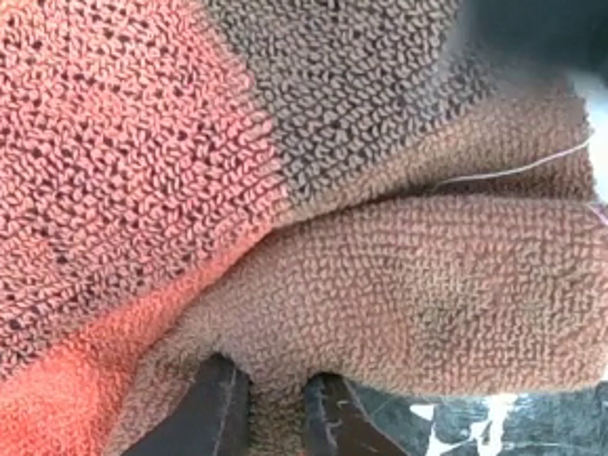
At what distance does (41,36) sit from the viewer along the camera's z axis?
12.1 centimetres

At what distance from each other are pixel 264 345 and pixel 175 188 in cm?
2.8

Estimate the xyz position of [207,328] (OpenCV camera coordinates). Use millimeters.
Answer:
(-16, 17, 132)

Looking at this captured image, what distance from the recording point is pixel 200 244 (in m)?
0.126

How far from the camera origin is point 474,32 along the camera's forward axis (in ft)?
0.406

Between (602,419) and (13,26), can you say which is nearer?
(13,26)

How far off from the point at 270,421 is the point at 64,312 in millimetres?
37

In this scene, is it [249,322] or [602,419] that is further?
[602,419]

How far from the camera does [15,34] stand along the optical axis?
12.1 centimetres

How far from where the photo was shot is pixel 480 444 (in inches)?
6.29

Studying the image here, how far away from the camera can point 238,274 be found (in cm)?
13.0

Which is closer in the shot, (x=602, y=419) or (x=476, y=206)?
(x=476, y=206)

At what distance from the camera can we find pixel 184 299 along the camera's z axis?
13.2cm

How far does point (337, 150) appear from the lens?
124 mm

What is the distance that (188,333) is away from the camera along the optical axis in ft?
0.439

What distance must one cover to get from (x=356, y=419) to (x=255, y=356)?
1.08 inches

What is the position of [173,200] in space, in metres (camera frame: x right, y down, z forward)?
(-0.020, -0.004, 0.125)

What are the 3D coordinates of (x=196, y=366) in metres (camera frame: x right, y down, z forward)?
(-0.018, 0.023, 0.135)

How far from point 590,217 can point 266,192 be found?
0.049 meters

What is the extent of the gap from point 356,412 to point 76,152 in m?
0.056
